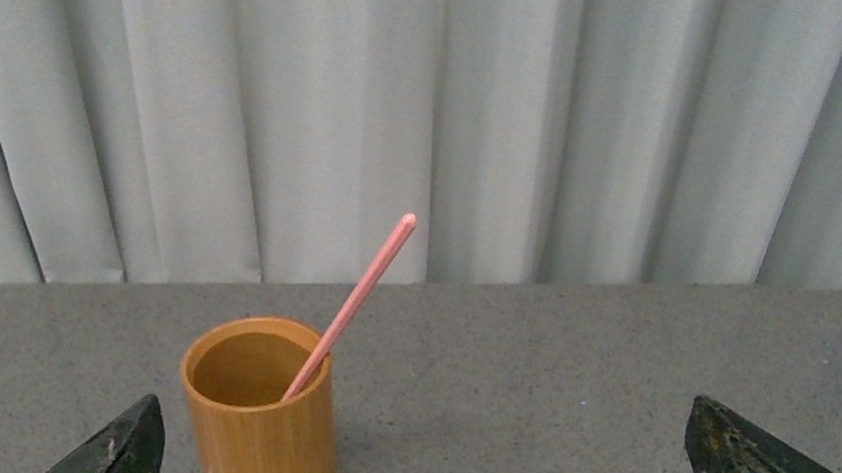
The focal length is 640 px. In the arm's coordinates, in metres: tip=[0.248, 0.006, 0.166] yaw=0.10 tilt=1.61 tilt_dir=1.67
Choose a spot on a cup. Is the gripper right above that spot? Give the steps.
Cup: at (265, 446)
Spot straight below the gripper: below the image
Gap right in the image ~ -0.061 m
Gap up in the image ~ 0.169 m
Image right, in the arm's axes = (cos(yaw), sin(yaw)) = (cos(0.10), sin(0.10)) = (0.995, 0.100)
Image up, in the arm's axes = (-sin(yaw), cos(yaw)) = (-0.100, 0.995)
Move = gap right * image right + gap up * image up = -0.061 * (0.995, 0.100) + 0.169 * (-0.100, 0.995) = (-0.078, 0.162) m
New position = tip + move = (0.248, 0.006) + (-0.078, 0.162) = (0.170, 0.168) m
Distance to move = sqrt((-0.078)**2 + 0.162**2) = 0.180 m
Lined up (within 0.02 m)? 0.180 >= 0.02, so no
